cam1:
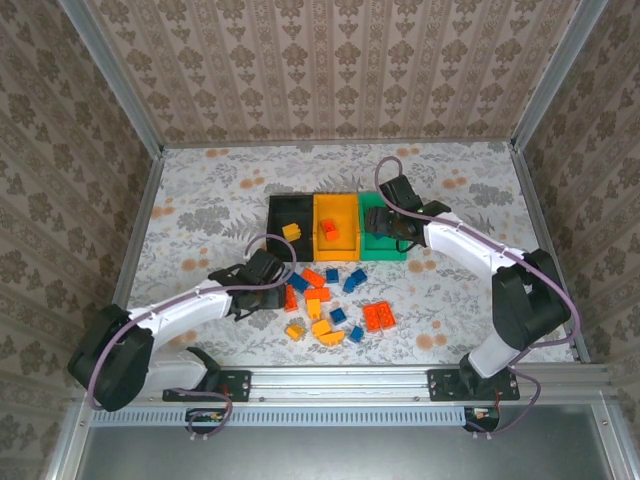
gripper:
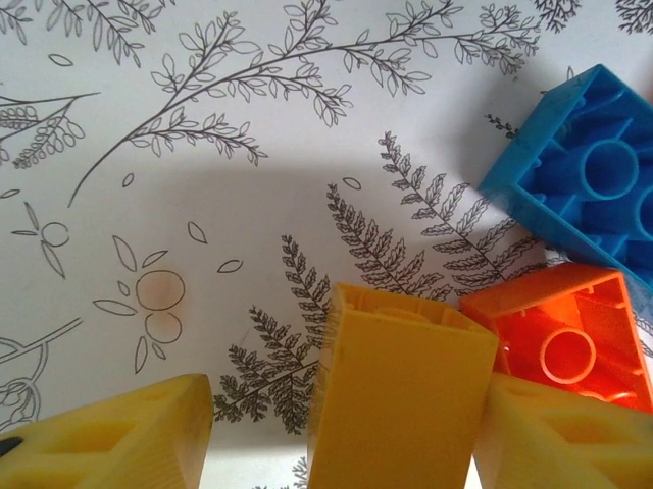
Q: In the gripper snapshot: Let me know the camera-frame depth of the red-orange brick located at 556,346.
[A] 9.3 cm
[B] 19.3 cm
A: [A] 9.3 cm
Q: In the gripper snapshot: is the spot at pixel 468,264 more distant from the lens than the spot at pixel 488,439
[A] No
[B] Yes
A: [B] Yes
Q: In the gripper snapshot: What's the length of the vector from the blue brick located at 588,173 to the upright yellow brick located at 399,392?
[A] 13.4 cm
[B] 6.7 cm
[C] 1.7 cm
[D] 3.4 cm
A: [B] 6.7 cm
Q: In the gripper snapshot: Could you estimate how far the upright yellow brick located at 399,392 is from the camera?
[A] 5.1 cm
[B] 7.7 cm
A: [B] 7.7 cm
